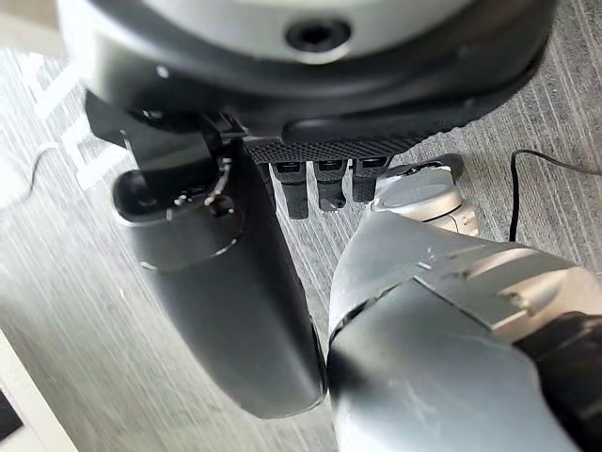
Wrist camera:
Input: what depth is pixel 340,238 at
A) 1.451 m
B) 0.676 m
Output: B) 0.676 m
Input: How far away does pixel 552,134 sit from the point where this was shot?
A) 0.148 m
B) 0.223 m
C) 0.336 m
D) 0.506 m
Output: D) 0.506 m
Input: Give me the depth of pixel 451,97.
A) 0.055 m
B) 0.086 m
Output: A) 0.055 m
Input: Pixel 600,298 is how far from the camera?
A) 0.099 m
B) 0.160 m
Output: A) 0.099 m
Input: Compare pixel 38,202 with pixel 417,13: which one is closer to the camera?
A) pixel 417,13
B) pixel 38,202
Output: A) pixel 417,13
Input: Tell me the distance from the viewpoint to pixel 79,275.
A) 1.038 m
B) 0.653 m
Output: A) 1.038 m
